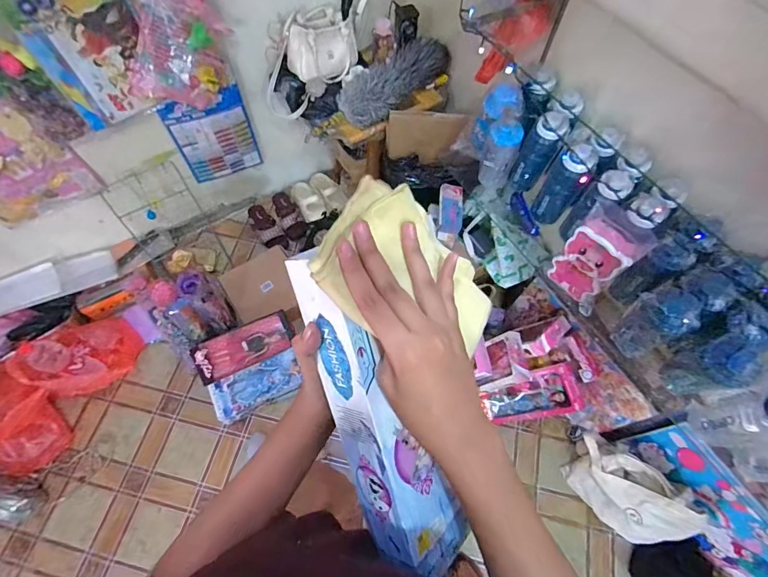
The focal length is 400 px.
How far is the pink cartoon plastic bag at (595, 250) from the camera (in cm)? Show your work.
Edge pixels: (627, 213), (558, 286)
Actual size ≈ 22.2 cm
Size in pixels = √((627 - 558)² + (286 - 213)²) = 100 px
Distance from the camera = focal length × actual size / size in pixels = 400 × 22.2 / 100 = 88.8 cm
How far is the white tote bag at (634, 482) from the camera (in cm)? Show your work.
Edge pixels: (583, 437), (708, 527)
Actual size ≈ 44.7 cm
Size in pixels = √((708 - 583)² + (527 - 437)²) = 154 px
Distance from the camera = focal length × actual size / size in pixels = 400 × 44.7 / 154 = 116.1 cm
